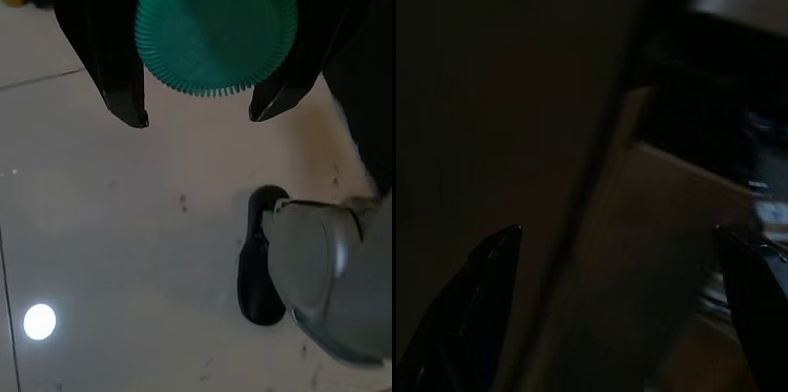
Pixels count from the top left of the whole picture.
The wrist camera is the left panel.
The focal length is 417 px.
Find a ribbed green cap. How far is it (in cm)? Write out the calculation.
Position in the image: (212, 4)
Edges: (137, 2), (296, 2)
Size in the image = 296 - 137 = 159 px
Physical size ≈ 2.7 cm
Distance from the camera = focal length · physical size / size in the image = 417 · 2.7 / 159 = 7.1 cm
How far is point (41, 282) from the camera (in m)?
0.60
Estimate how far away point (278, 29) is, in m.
0.07
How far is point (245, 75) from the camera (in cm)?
7.6
